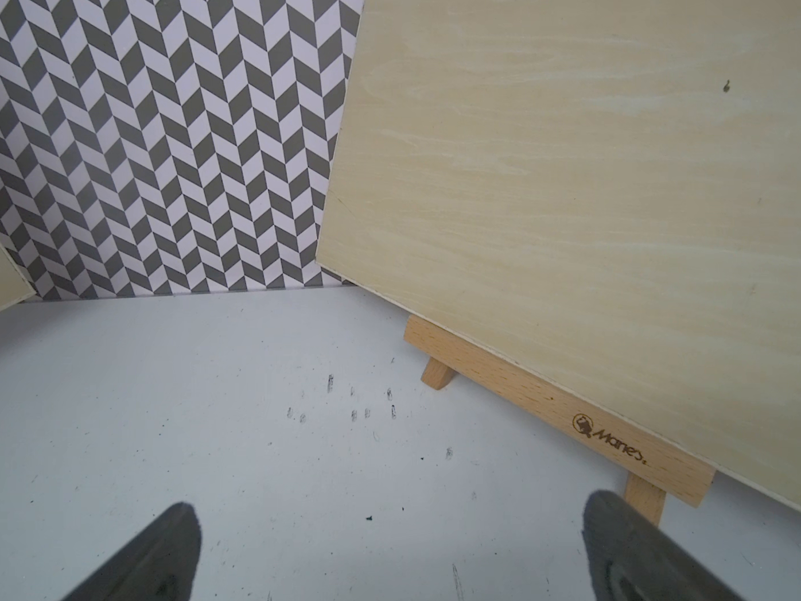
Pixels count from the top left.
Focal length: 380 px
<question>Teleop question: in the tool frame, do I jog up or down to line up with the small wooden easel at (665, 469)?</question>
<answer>Down.</answer>
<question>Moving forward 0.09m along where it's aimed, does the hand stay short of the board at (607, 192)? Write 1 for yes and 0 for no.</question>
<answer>1</answer>
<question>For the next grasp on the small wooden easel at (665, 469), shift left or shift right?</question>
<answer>Right.</answer>
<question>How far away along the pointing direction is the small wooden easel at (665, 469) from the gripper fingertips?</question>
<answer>3.3in.</answer>
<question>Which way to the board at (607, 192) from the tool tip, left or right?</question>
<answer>Right.</answer>
